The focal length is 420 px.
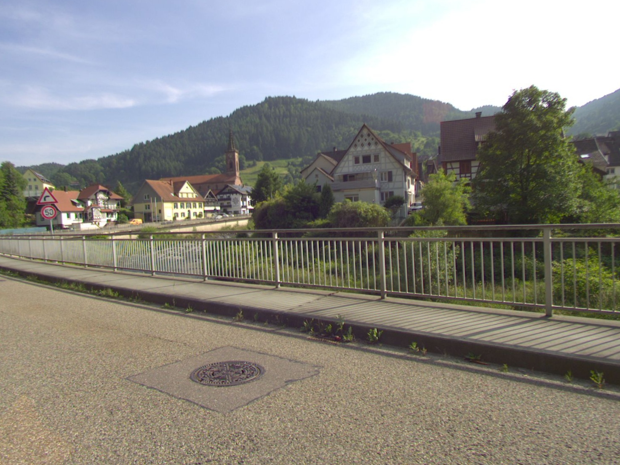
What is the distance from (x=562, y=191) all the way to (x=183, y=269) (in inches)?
1228

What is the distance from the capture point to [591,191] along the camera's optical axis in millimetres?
40723

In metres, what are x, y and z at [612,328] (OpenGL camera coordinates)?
(14.39, -4.45, -21.23)

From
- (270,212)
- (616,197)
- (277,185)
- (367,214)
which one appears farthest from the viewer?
(277,185)

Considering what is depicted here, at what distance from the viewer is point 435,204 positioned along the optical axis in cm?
3933

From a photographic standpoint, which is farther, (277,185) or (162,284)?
(277,185)

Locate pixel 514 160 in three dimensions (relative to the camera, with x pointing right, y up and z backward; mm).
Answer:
(15476, 5362, -33172)

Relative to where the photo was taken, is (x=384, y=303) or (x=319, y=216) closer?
(x=384, y=303)

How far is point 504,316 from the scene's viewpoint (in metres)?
23.6

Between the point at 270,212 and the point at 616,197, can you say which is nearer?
the point at 616,197

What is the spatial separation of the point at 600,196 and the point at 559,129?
6.15m

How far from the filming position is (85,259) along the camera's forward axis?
14508mm

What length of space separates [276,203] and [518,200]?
31.0 metres

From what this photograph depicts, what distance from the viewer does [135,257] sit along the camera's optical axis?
12135 millimetres

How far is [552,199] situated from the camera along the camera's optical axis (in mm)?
31318

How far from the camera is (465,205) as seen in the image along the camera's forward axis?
43.9 meters

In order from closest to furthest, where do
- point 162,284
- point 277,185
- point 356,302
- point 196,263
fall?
1. point 162,284
2. point 196,263
3. point 356,302
4. point 277,185

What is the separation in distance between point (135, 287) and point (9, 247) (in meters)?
18.8

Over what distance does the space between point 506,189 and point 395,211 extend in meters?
18.6

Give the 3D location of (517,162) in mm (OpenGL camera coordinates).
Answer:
(15481, 5074, -32646)

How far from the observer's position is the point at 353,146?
195 feet

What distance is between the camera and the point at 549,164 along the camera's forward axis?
104 ft

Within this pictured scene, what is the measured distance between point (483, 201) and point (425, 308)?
48.4 feet
